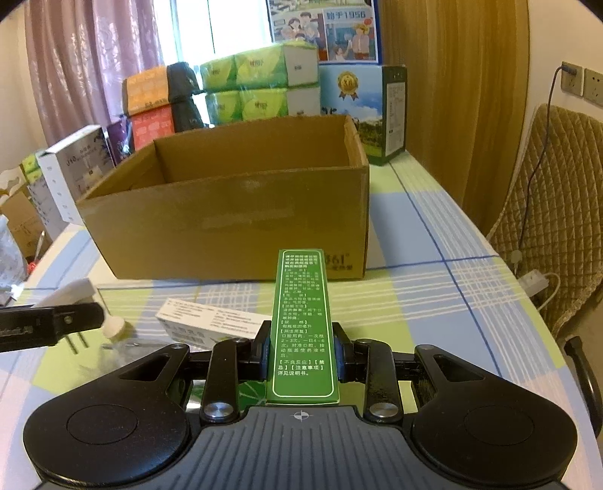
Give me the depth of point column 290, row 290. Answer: Maybe 13.0 cm.
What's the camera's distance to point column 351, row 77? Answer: Roughly 44.2 cm from the viewpoint.
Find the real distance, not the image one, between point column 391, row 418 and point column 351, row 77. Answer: Just about 54.1 cm.
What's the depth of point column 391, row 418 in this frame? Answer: Depth: 5.3 cm.
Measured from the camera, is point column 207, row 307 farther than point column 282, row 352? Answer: Yes.
